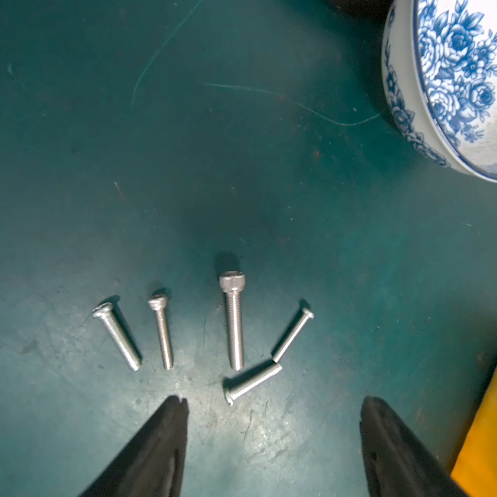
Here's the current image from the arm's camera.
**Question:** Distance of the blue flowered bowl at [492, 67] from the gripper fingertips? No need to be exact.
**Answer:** ~21 cm

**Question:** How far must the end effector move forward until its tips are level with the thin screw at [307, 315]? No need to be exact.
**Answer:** ~7 cm

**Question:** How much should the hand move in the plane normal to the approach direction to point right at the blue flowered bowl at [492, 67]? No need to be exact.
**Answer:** right: 13 cm; up: 10 cm

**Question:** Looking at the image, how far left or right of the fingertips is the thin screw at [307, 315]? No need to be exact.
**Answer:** right: 2 cm

